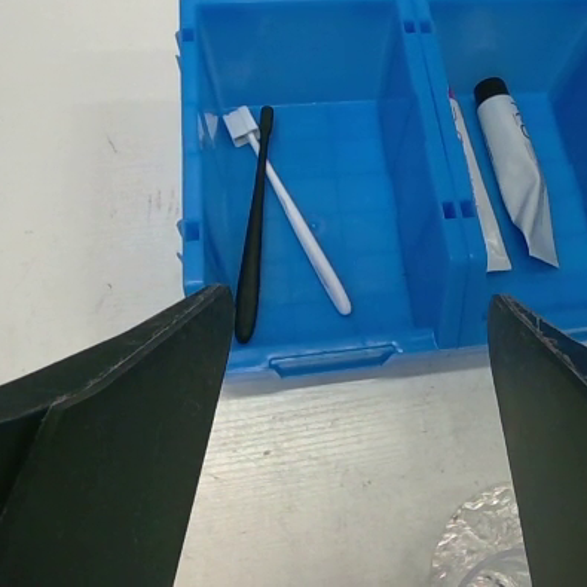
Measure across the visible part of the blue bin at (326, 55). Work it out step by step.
Physical size ≈ 14.7 cm
Edges: (183, 185), (451, 177)
Size in the image = √((451 - 183)² + (185 - 177)²) = 268 px
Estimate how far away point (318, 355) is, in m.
0.34
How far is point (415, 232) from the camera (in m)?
0.38
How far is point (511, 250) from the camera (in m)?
0.44
